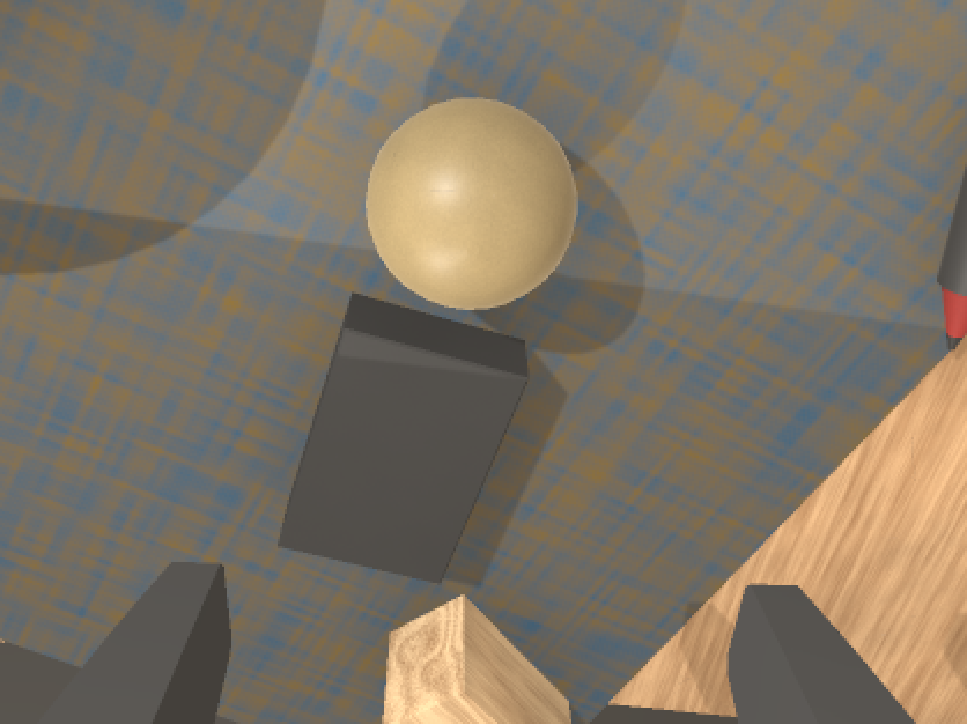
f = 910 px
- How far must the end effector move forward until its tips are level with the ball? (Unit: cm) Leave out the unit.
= 11
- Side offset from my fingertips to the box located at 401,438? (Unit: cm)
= left by 2
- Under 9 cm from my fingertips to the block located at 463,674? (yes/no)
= no
